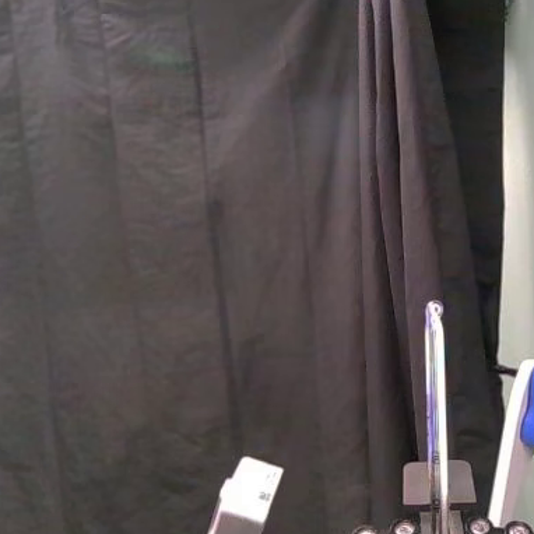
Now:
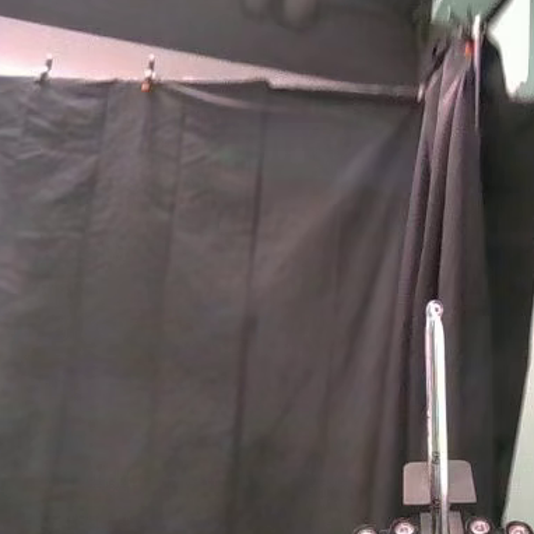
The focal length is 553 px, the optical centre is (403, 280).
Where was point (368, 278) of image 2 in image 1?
[328, 144]
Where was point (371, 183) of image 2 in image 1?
[314, 41]
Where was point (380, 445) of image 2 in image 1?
[365, 303]
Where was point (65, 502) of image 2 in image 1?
[70, 408]
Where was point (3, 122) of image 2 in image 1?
out of view
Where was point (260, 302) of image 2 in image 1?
[221, 185]
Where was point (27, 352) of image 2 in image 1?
out of view
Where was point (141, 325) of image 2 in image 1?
[104, 227]
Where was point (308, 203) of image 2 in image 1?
[251, 73]
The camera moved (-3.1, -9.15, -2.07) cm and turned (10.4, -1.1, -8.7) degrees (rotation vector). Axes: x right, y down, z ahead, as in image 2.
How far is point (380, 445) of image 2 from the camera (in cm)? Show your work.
In image 1: (365, 303)
Lens distortion: small
Without the rotation = (365, 303) rotated by (-10.4, 1.1, 8.7) degrees = (364, 400)
Shift in y = 400 - 445 = -45 px
Pixels from centre = 400 - 280 = 120 px
Depth = (focal length × move down - pixels from centre × move ahead) / shift = (553 × (-9.15) - 120 × (-2.07)) / (-45) = (-5059.95 - (-248.4)) / (-45) = -4811.55 / (-45) = 106.9 cm
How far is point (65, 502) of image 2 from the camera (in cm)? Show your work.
In image 1: (70, 408)
Lens distortion: too large to triangulate
Estimated depth ≈ 112.5 cm
